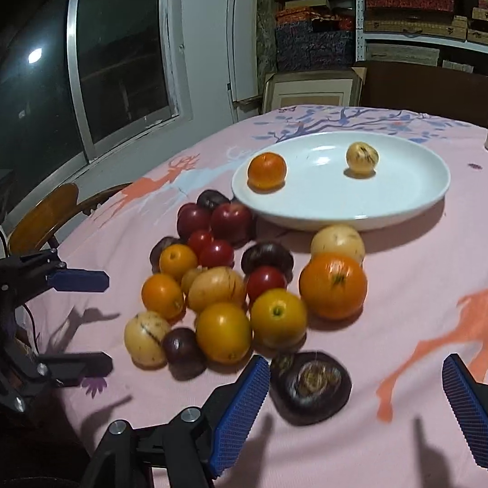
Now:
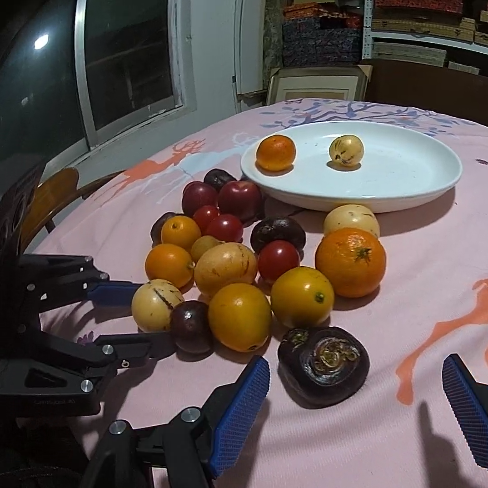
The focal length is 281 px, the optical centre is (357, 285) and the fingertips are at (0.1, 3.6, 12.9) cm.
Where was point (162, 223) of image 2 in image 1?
[160, 250]
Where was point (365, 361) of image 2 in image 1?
[347, 383]
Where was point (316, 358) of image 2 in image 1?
[300, 381]
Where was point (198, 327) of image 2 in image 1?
[188, 349]
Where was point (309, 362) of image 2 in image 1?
[294, 385]
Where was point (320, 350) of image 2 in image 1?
[304, 374]
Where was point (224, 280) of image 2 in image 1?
[213, 302]
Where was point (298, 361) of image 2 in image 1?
[284, 385]
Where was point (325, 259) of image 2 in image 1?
[307, 284]
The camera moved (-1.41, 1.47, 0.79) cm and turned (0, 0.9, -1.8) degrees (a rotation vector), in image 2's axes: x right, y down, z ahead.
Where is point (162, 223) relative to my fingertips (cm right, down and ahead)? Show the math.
Match in image 1: (160, 250)
Lens distortion: too large to triangulate
Depth by eye: about 20.9 cm
Right of the camera: about -18.0 cm
Down from the camera: about -5.7 cm
From the fingertips = (right, down, depth) - fingertips = (-18.0, -5.7, 20.9) - (0.1, 3.6, 12.9) = (-18.1, -9.3, 8.0) cm
Between the fingers? no
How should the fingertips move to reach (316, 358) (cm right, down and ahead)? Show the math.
Match in image 1: (300, 381)
Lens distortion: too large to triangulate
Depth by eye: about 13.2 cm
Right of the camera = (x - centre x) * depth / focal length = (316 - 357) * 13.2 / 281 = -1.9 cm
Down from the camera = (y - centre y) * depth / focal length = (358 - 285) * 13.2 / 281 = 3.4 cm
From the fingertips = (right, down, depth) - fingertips = (-1.9, 3.4, 13.2) - (0.1, 3.6, 12.9) = (-2.0, -0.2, 0.3) cm
Between the fingers? maybe
